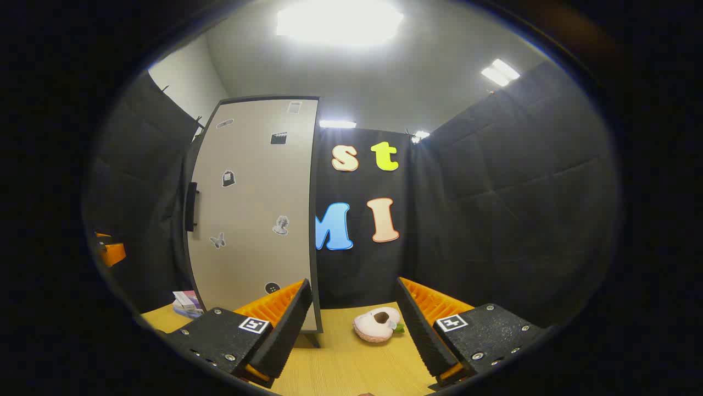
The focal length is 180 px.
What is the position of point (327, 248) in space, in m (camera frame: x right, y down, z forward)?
(-0.170, 0.354, 1.149)

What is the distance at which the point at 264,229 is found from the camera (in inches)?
15.35

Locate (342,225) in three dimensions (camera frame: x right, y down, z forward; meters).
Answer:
(-0.067, 0.185, 1.211)

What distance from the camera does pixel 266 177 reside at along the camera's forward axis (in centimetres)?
40.4

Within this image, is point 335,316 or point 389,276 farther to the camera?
point 389,276

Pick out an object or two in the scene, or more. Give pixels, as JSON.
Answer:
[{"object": "handle", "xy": [191, 206]}, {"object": "pink plush slipper", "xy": [378, 324]}]

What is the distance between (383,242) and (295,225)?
823mm

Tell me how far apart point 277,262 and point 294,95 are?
1.871 feet

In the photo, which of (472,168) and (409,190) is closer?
(472,168)

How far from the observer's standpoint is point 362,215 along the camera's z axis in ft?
4.12

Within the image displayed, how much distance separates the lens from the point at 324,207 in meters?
1.21

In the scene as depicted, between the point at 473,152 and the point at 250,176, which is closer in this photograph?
the point at 250,176

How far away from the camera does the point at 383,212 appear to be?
1.15 meters

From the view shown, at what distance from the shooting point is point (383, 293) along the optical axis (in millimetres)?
1029

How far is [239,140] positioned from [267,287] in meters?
0.46

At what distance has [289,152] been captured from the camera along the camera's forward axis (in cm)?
42.8

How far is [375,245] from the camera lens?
1.16 m

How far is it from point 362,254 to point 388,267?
21.5 centimetres
